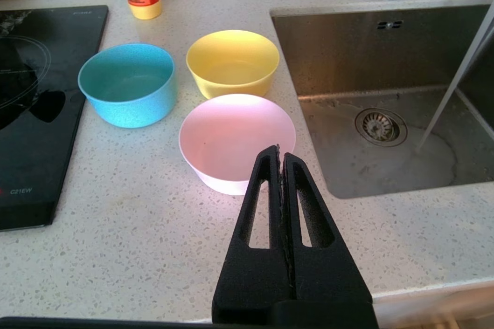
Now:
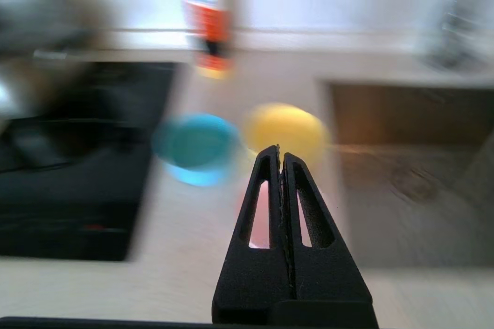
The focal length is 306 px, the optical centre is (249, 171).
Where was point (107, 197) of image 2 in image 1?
[19, 155]
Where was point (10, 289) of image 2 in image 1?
out of view
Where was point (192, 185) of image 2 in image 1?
[130, 129]
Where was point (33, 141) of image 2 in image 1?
out of view
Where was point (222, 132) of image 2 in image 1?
[159, 62]
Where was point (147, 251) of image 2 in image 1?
[77, 209]
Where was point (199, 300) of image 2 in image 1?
[151, 254]
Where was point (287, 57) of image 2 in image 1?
out of view
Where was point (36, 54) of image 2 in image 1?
out of view
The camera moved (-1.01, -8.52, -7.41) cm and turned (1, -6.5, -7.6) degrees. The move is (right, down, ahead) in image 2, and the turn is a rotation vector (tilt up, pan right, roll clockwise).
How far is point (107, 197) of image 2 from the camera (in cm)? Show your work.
Same point in image 1: (19, 155)
Lens distortion: small
Without the rotation = (19, 155) rotated by (-1, 6.5, 7.6) degrees = (73, 135)
Shift in y = 135 − 197 = -62 px
Pixels from centre = 135 − 171 = -36 px
Depth = (focal length × move down − pixels from centre × move ahead) / shift = (306 × (-8.52) − (-36) × (-7.41)) / (-62) = (-2607.12 − 266.76) / (-62) = -2873.88 / (-62) = 46.4 cm
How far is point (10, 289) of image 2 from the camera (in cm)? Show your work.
Same point in image 1: out of view, so can't triangulate
Depth by eye ≈ 38.2 cm
